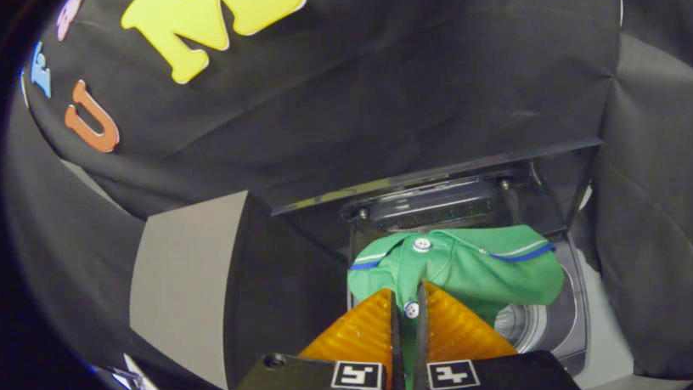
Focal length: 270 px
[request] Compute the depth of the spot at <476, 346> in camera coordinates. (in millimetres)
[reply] The spot at <476, 346> sits about 77 mm away.
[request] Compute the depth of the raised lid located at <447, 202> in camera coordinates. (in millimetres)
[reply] The raised lid located at <447, 202> sits about 240 mm away.
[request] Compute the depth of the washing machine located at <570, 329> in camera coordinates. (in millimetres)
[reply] The washing machine located at <570, 329> sits about 232 mm away.
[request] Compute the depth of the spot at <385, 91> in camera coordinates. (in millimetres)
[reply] The spot at <385, 91> sits about 595 mm away.
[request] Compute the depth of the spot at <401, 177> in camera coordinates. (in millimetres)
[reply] The spot at <401, 177> sits about 254 mm away.
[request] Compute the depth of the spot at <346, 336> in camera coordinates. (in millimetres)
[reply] The spot at <346, 336> sits about 95 mm away.
